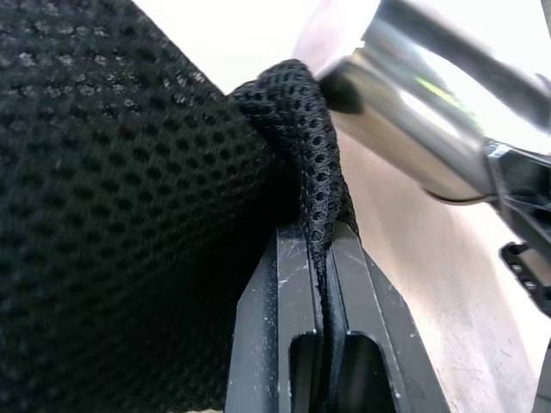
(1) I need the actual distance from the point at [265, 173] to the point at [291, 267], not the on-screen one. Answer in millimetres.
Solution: 25 mm
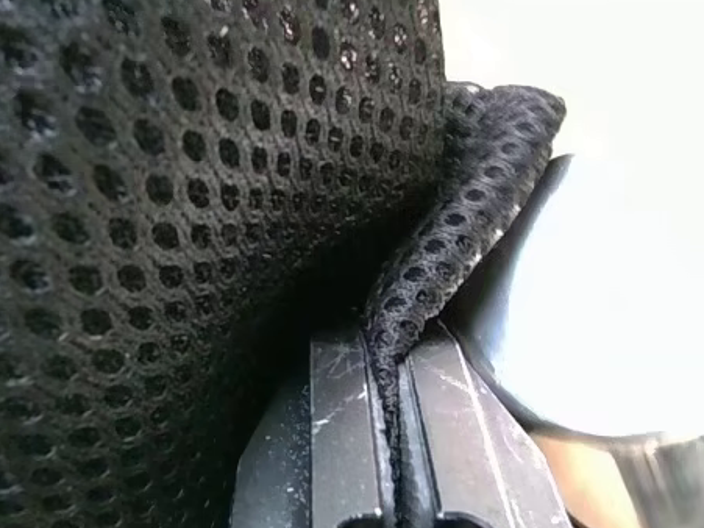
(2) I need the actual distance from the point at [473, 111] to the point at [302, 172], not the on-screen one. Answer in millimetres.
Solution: 37 mm
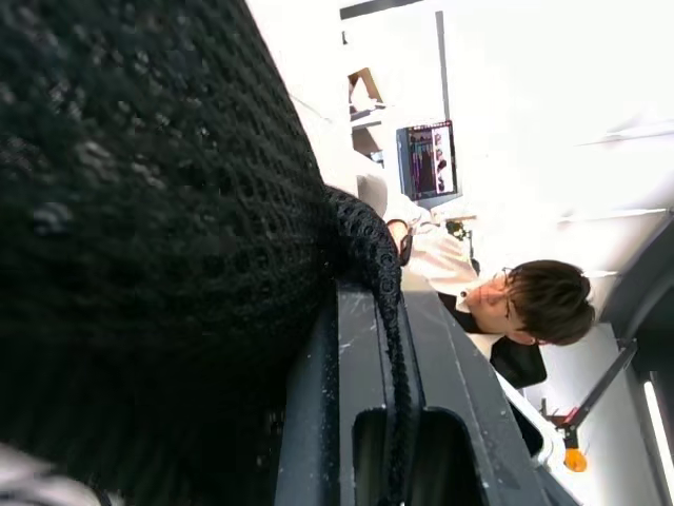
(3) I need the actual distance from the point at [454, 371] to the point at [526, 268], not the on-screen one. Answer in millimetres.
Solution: 992 mm
